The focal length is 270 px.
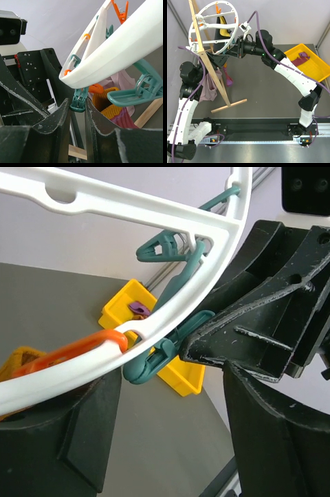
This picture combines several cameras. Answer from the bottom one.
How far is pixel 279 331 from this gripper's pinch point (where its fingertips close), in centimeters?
7.8

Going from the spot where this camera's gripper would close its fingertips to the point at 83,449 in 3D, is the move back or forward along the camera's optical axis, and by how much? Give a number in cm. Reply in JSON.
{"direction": "back", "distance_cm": 6.1}

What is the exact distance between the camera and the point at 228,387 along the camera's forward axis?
13.1 centimetres

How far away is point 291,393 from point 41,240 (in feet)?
2.674

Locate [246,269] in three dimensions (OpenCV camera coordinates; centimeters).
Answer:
(5.4, -4.1, 17.5)

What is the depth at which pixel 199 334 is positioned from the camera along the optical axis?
138mm

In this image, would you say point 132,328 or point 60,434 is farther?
point 132,328

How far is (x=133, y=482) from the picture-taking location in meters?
0.553

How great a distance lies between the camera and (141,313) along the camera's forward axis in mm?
900

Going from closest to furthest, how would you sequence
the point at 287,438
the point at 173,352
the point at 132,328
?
the point at 287,438 → the point at 132,328 → the point at 173,352

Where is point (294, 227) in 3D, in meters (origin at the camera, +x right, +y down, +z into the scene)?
(0.090, -0.073, 0.184)

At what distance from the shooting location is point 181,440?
2.356ft

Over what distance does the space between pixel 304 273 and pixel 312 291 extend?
0.016 meters

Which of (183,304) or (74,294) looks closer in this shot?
(183,304)

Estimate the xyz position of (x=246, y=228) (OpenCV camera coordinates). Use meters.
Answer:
(0.273, -0.344, 0.885)

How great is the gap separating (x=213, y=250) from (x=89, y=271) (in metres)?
0.790

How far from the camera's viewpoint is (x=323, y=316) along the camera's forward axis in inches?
6.89

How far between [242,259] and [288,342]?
0.206ft

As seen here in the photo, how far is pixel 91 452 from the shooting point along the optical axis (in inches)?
3.81

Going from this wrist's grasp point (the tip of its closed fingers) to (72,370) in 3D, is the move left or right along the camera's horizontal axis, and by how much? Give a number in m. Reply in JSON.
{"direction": "left", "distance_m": 0.035}

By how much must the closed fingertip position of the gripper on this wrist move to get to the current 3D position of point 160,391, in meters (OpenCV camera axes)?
(-0.018, 0.151, 0.622)

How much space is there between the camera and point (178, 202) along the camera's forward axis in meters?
0.777

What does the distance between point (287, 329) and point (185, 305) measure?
0.282ft

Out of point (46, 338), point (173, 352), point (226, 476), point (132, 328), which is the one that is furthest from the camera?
point (226, 476)

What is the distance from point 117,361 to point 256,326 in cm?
9.6

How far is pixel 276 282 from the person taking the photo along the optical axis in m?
0.157

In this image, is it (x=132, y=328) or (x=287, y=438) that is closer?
(x=287, y=438)
